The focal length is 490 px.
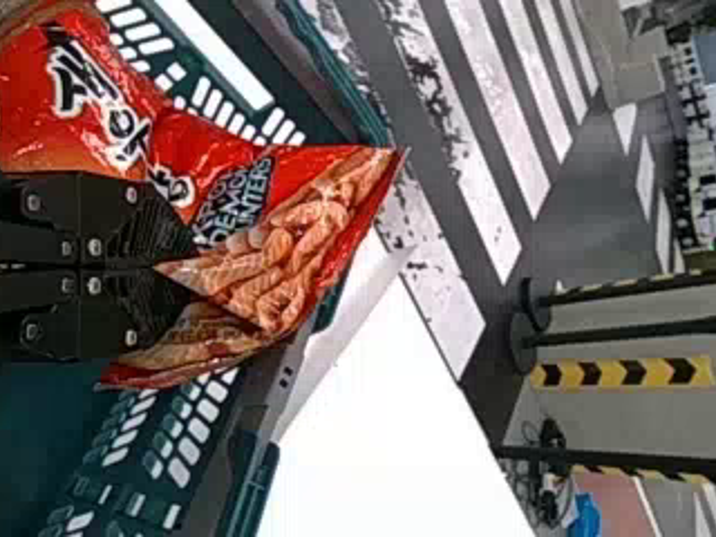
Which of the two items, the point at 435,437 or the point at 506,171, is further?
the point at 506,171

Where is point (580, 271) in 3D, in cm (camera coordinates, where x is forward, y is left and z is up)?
(369.3, -167.2, -2.4)

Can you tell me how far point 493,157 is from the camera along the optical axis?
2.772 meters

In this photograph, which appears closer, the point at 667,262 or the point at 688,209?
the point at 667,262

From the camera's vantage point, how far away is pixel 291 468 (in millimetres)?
381

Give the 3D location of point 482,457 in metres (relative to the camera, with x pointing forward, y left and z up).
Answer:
(0.602, -0.153, -0.233)

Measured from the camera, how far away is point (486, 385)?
2.243 m

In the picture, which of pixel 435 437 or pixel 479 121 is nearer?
pixel 435 437

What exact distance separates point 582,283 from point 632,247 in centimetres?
203.9

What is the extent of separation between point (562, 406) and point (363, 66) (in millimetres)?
1998

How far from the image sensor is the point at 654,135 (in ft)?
27.330

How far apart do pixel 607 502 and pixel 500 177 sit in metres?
2.142

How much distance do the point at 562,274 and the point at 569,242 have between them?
36.1 cm

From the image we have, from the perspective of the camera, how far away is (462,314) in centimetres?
218.6

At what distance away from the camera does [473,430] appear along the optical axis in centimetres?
59.5

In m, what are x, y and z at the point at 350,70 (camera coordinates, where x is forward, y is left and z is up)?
(1.856, 0.031, 0.762)

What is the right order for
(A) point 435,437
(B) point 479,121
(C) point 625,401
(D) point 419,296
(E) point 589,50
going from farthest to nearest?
(E) point 589,50
(B) point 479,121
(C) point 625,401
(D) point 419,296
(A) point 435,437

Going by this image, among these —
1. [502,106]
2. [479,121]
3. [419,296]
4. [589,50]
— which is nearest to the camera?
[419,296]

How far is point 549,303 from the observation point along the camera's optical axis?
9.124ft

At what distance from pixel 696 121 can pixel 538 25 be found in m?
11.462

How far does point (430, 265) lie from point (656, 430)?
56.61 inches

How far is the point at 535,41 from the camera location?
3873 millimetres

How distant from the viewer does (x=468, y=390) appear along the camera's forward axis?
211.9 cm
